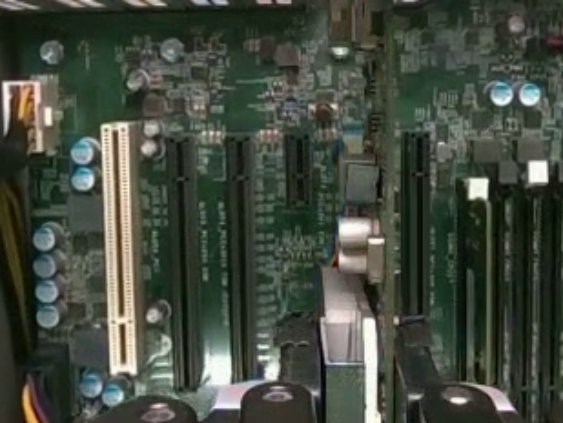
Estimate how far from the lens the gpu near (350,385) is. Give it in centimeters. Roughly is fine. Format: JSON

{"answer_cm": 13}

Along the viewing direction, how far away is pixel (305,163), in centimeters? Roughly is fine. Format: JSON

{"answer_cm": 24}

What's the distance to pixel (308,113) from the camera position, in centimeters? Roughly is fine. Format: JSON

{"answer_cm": 25}

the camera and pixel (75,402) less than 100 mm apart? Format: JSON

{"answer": false}

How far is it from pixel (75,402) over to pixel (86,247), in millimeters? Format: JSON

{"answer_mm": 55}

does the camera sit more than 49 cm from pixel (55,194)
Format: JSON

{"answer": false}

